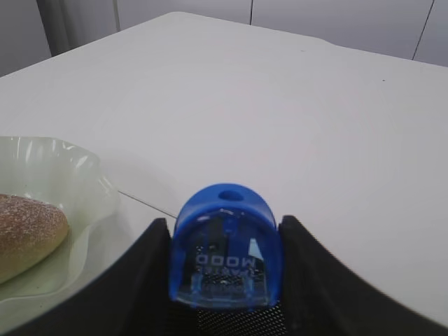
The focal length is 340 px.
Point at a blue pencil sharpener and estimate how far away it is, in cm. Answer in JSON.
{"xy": [226, 266], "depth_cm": 10.3}
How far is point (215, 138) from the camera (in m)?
0.457
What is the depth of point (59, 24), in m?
1.389
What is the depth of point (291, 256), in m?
0.096
